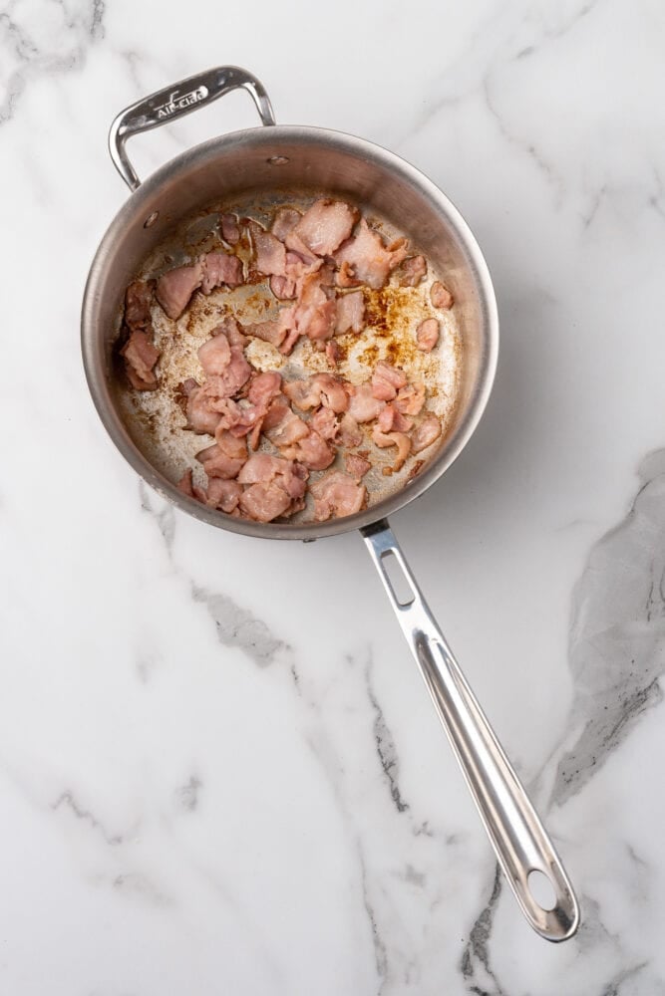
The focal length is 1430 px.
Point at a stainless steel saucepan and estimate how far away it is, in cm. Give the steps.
Location: (477, 330)
Endpoints: (195, 79), (572, 933)
Apparent size = sqrt((572 - 195)**2 + (933 - 79)**2) = 934 px
True size ~ 48.4 cm
Depth = focal length * true size / apparent size = 1430 * 48.4 / 934 = 74.1 cm
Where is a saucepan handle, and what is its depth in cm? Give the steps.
Location: (479, 753)
Endpoints: (371, 526), (565, 938)
Apparent size = sqrt((565 - 371)**2 + (938 - 526)**2) = 455 px
True size ~ 23.1 cm
Depth = focal length * true size / apparent size = 1430 * 23.1 / 455 = 72.6 cm
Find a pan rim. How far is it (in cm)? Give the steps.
Location: (144, 205)
Endpoints: (99, 247), (482, 414)
Apparent size = sqrt((482 - 99)**2 + (414 - 247)**2) = 418 px
True size ~ 21.5 cm
Depth = focal length * true size / apparent size = 1430 * 21.5 / 418 = 73.6 cm
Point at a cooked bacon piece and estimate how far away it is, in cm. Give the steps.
Location: (371, 256)
Endpoints: (341, 246), (398, 264)
Apparent size = sqrt((398 - 341)**2 + (264 - 246)**2) = 60 px
True size ~ 3.3 cm
Depth = focal length * true size / apparent size = 1430 * 3.3 / 60 = 78.7 cm
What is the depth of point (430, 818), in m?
0.800
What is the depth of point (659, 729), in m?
0.806
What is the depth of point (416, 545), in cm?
80.0
